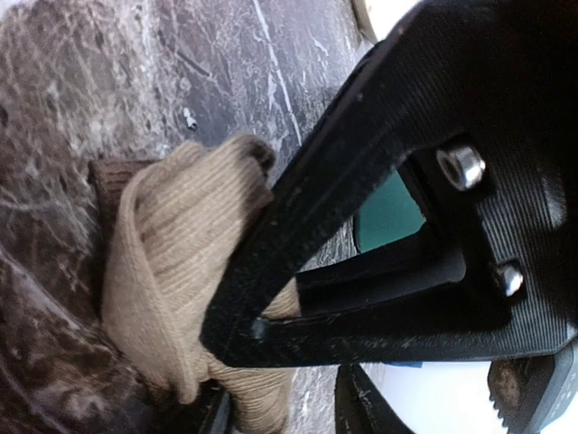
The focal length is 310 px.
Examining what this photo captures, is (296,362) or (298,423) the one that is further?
(298,423)

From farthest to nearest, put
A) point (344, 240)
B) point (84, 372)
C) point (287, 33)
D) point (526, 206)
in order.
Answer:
1. point (344, 240)
2. point (287, 33)
3. point (84, 372)
4. point (526, 206)

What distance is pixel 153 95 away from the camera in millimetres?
77

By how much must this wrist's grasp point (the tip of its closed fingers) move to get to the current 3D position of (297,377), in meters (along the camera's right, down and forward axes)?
(0.010, 0.043, 0.074)

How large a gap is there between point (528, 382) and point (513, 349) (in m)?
0.060

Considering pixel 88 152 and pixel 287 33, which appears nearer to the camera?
pixel 88 152

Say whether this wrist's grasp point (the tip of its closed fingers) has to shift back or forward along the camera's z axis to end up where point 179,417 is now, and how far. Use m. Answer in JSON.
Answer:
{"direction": "back", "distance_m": 0.030}

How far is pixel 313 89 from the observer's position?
0.205 meters

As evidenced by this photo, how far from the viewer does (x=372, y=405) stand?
0.067 metres

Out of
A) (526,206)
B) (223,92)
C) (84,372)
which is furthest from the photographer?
(223,92)

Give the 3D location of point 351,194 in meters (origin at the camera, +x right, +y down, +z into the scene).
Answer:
(0.010, -0.003, 0.041)

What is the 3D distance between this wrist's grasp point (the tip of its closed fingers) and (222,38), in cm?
12.5

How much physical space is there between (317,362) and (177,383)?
0.033 m

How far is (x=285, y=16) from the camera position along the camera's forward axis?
165 millimetres

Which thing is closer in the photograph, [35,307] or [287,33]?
[35,307]

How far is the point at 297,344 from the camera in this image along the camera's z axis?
60mm

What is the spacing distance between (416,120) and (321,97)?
20.2cm

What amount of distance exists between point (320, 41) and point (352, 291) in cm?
22.4

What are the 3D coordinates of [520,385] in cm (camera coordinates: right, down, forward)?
(8.6, 6.0, 7.6)

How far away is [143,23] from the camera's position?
0.071 metres

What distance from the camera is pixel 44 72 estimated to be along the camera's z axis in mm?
47

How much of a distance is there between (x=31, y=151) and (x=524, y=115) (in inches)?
3.17

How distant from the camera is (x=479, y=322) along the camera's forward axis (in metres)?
0.047

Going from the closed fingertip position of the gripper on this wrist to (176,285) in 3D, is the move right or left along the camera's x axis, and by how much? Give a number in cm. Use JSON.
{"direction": "left", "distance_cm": 1.9}

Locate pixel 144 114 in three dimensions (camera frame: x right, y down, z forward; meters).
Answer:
(-0.037, -0.028, 0.075)

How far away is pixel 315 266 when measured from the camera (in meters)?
0.202

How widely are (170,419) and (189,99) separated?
0.093 metres
